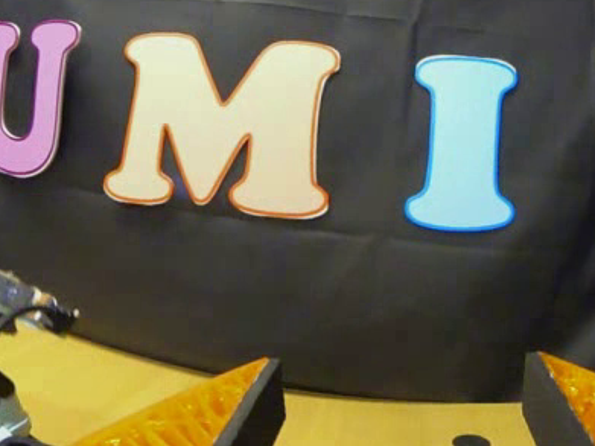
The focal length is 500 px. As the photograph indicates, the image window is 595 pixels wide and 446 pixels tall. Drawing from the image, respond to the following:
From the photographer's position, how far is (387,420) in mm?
727

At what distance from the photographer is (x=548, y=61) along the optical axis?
0.708 m

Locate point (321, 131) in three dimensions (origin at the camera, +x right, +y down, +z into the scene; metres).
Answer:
(0.037, -0.165, 0.776)

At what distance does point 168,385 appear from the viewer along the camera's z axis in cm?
77.2

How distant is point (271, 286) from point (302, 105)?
0.337 m

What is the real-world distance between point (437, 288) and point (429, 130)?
29.3 cm

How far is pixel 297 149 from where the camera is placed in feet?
2.559

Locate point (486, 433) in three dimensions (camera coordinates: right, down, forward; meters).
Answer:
(0.273, 0.394, 0.682)

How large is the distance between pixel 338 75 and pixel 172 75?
0.282 m

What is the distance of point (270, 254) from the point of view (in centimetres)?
79.8

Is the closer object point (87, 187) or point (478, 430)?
point (478, 430)

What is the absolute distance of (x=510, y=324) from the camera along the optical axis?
2.539ft

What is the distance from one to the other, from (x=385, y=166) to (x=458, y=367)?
1.359ft

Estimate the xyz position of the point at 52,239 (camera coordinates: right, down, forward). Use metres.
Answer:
(-0.457, 0.052, 0.835)

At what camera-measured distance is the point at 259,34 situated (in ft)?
2.520

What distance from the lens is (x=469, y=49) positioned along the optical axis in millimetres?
732

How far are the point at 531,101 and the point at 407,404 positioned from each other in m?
0.624

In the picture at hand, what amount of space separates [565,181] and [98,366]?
2.864ft

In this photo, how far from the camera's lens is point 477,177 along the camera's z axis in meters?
0.742
